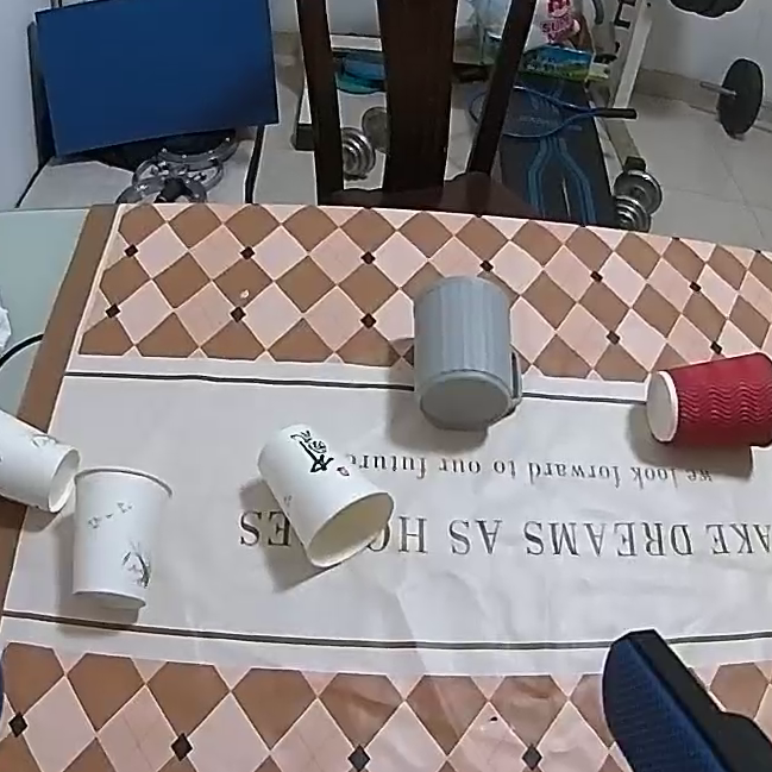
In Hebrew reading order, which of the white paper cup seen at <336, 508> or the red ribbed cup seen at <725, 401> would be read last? The white paper cup.
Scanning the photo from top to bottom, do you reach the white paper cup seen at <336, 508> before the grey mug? No.
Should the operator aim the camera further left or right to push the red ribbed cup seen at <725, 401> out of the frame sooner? Left.
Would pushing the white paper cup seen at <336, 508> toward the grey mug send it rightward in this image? Yes.
